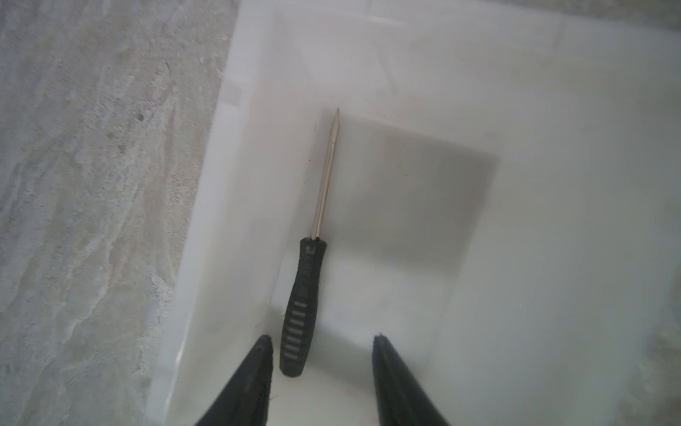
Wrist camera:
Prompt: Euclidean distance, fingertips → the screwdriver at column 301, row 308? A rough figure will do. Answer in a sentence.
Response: The screwdriver at column 301, row 308 sits 0.05 meters from the gripper's fingertips.

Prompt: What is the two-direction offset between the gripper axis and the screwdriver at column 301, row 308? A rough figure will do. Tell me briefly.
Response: You'd move 0.02 meters to the left and 0.02 meters down.

